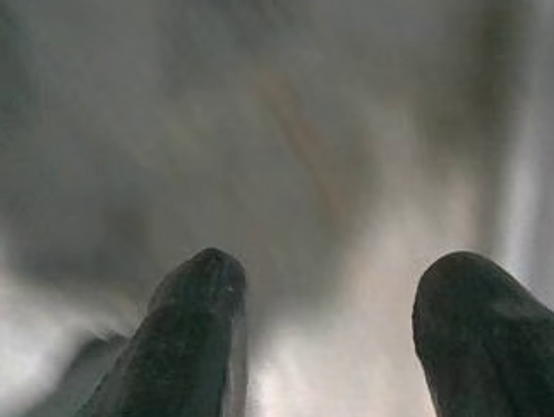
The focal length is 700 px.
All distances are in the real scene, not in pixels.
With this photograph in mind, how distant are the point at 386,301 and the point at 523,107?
0.644 feet

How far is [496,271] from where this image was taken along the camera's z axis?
0.090m

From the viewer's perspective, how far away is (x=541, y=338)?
73 millimetres

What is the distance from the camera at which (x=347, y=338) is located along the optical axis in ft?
2.000

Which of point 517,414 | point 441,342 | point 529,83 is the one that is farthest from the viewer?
point 529,83

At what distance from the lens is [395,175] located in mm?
608

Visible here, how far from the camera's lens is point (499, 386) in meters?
0.069

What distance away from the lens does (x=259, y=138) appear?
0.602m

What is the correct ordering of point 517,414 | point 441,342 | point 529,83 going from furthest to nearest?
1. point 529,83
2. point 441,342
3. point 517,414

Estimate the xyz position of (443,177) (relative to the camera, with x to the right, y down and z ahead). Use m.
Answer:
(0.144, -0.026, 0.611)

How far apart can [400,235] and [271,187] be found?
0.392 feet

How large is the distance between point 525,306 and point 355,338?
0.541 meters

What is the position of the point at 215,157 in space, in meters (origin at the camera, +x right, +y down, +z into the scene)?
(-0.053, -0.043, 0.602)

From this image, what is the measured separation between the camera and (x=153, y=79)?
1.970 feet

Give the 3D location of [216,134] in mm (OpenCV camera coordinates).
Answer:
(-51, -62, 601)

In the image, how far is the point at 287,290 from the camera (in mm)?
607

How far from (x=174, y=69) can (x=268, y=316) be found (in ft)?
0.744

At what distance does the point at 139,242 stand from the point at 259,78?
6.90 inches

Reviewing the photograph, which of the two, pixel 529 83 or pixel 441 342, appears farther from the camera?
pixel 529 83

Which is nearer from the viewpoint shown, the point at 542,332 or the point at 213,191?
the point at 542,332

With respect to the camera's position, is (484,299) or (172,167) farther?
(172,167)

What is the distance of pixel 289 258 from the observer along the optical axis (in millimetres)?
606

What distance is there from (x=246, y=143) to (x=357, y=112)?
0.099 m
